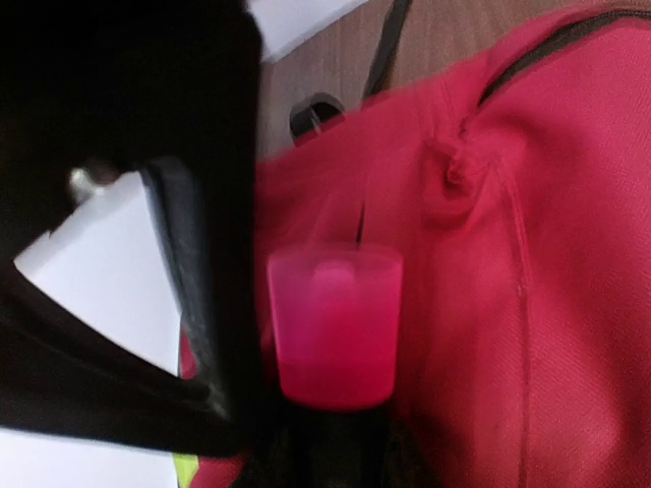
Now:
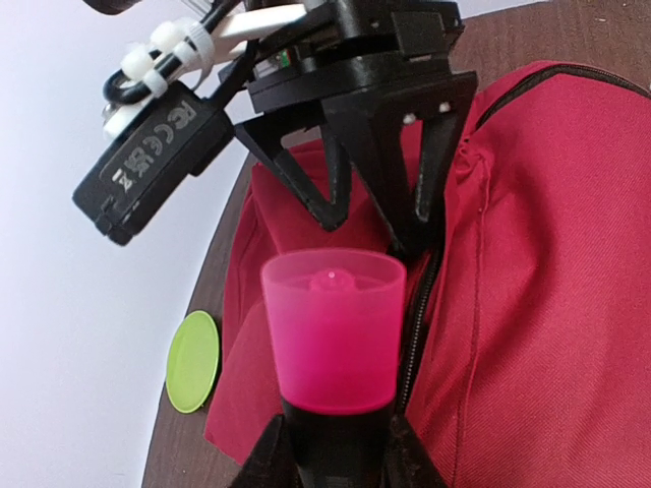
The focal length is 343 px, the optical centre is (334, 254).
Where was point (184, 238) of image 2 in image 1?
[152, 310]
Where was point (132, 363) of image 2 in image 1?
[139, 456]
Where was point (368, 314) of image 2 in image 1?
moved
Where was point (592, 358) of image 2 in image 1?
out of view
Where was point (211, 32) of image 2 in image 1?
moved
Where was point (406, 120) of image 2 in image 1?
moved
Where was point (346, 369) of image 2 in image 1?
moved
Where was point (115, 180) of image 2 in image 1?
moved
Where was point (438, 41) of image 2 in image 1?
moved
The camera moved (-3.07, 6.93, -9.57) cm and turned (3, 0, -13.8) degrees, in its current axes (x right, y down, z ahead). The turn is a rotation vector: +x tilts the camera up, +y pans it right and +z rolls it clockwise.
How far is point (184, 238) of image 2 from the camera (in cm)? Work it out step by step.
Match in image 1: (152, 310)
Lens distortion: too large to triangulate
Estimated depth ≈ 56.2 cm
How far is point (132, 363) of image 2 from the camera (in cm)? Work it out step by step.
Match in image 1: (139, 456)
Lens distortion: too large to triangulate
Estimated depth ≈ 48.8 cm
